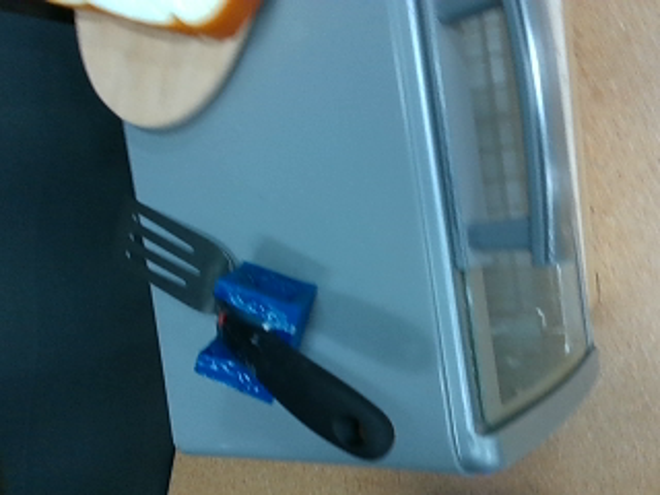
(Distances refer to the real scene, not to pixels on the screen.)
distance from the point at x=170, y=213 to the point at x=236, y=397 is roughly 110 mm
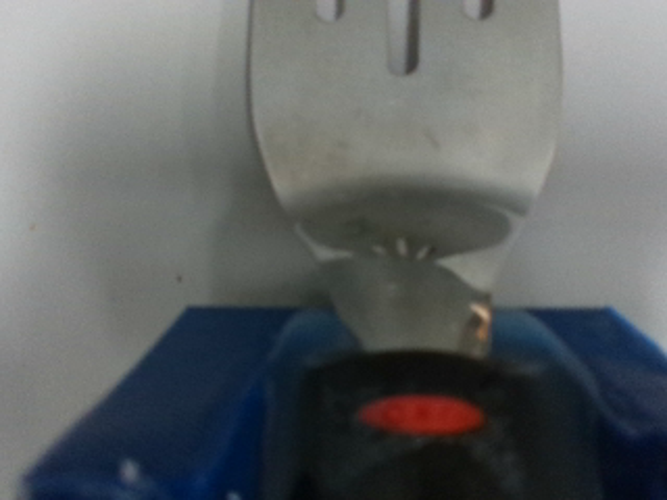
distance from the point at x=207, y=78 to the point at x=232, y=263 is roughly 30 mm
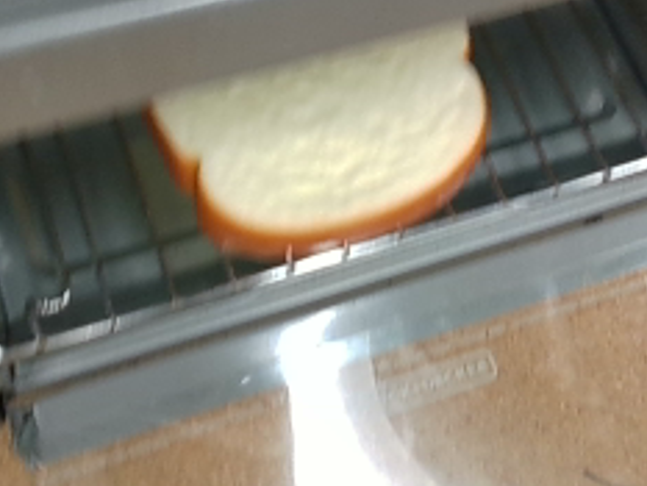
distance from the point at x=29, y=115 to the point at x=379, y=406 is roughly 253 mm
